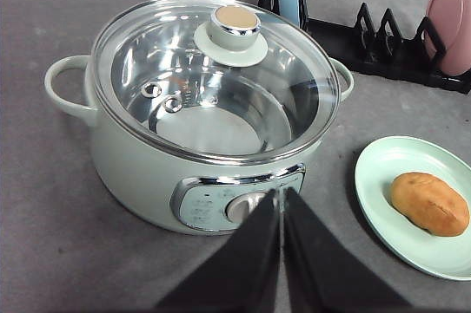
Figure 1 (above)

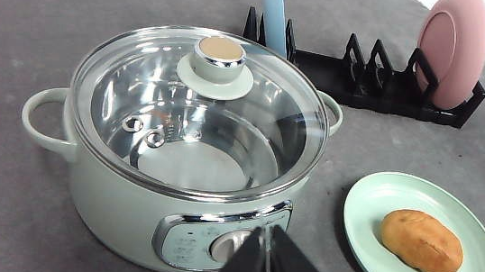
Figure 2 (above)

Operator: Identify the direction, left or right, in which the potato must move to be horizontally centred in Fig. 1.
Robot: left
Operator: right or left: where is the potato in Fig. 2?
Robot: right
